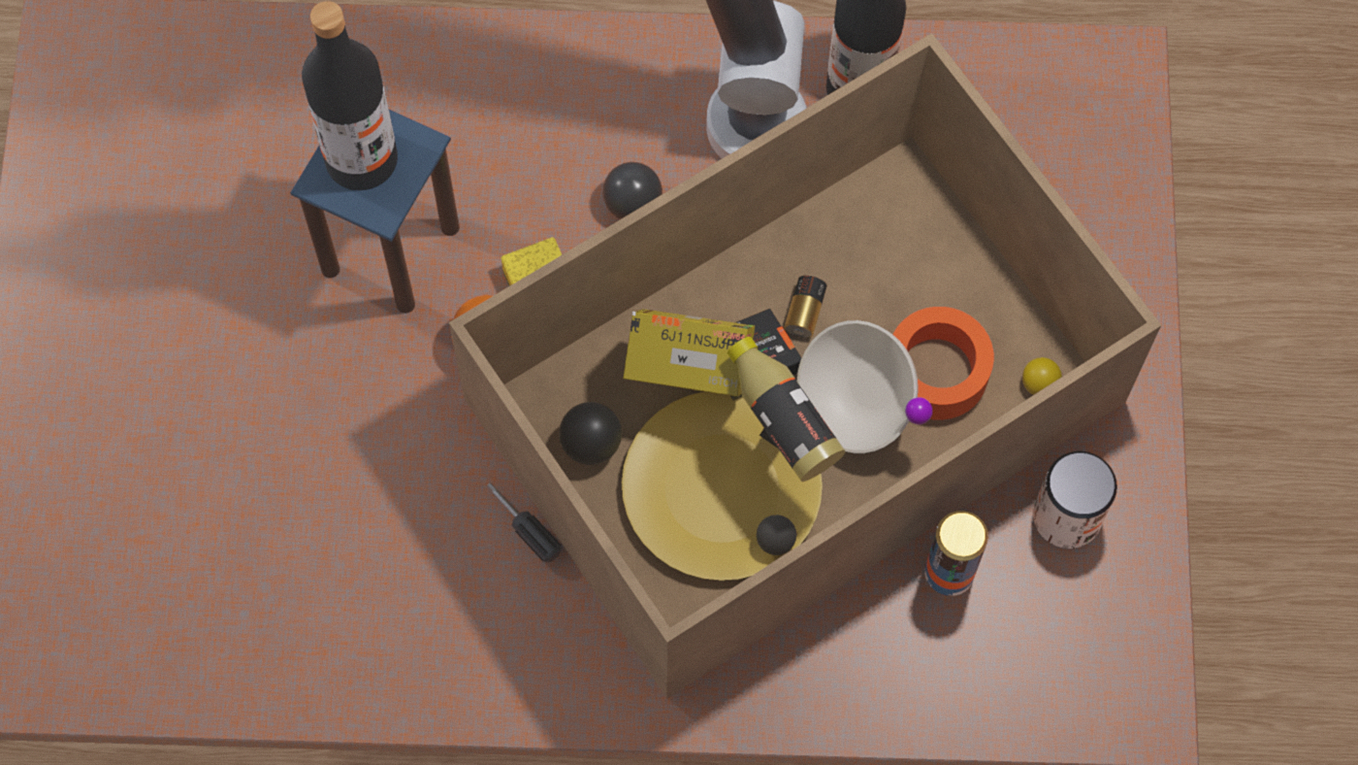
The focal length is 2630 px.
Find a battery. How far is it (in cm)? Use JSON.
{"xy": [805, 306], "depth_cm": 287.1}
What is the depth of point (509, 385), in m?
2.871
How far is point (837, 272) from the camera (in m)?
2.922
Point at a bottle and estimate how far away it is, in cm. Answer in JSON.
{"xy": [785, 412], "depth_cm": 267.6}
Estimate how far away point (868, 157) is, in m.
2.956
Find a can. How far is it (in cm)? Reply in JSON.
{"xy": [1075, 499], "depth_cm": 271.5}
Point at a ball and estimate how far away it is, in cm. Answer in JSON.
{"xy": [630, 188], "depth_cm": 288.9}
